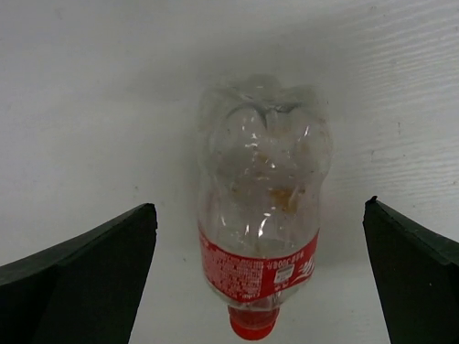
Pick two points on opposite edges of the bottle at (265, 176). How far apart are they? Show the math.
Real size ≈ 15.4 cm
Endpoints: (265, 75), (265, 336)
Size in the image = 336 − 75 = 261 px
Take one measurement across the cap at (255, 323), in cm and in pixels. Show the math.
Real size ≈ 2.6 cm
Endpoints: (231, 323), (274, 324)
Size in the image = √((274 − 231)² + (324 − 323)²) = 43 px
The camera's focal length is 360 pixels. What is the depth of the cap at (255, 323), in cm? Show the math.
Distance = focal length × real size / size in the image = 360 × 2.6 / 43 = 21.8 cm
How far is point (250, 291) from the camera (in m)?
0.17
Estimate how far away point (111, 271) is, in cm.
10.7
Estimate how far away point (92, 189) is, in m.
0.23
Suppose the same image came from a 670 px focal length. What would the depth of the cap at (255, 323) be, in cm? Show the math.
Distance = focal length × real size / size in the image = 670 × 2.6 / 43 = 40.5 cm
